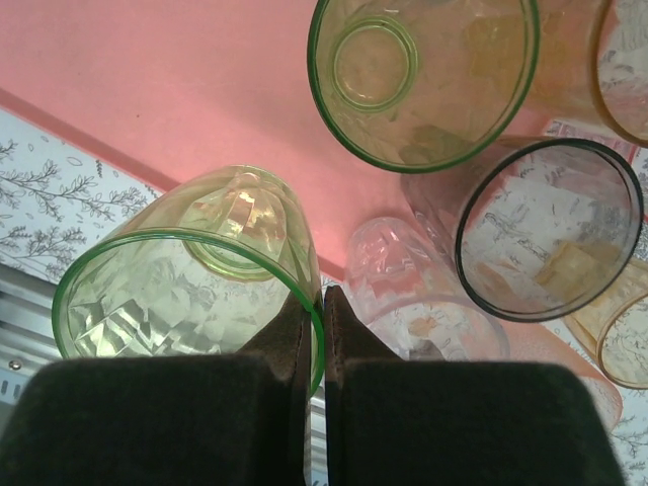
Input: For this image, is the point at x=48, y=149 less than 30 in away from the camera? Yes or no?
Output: Yes.
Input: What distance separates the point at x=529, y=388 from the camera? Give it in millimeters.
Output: The point at x=529, y=388 sits about 34 mm away.
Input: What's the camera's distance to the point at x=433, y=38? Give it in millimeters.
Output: Around 264 mm.
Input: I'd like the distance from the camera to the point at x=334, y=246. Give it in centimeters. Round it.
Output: The point at x=334, y=246 sits about 32 cm away.
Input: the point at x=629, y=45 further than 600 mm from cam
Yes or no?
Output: No.
